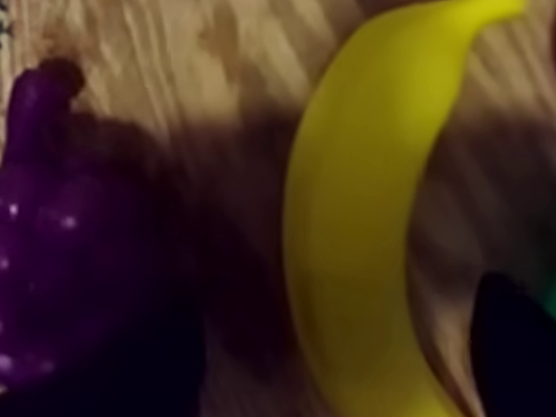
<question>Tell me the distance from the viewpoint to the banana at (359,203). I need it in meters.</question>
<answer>roughly 0.14 m</answer>
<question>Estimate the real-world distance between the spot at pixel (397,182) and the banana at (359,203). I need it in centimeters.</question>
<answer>roughly 1 cm</answer>
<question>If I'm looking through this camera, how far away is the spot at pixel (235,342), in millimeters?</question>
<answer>roughly 187 mm</answer>
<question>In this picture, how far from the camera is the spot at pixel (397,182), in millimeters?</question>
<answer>roughly 138 mm</answer>
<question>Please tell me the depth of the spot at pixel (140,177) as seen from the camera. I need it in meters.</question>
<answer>roughly 0.18 m</answer>
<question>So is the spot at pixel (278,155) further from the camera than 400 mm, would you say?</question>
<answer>no</answer>
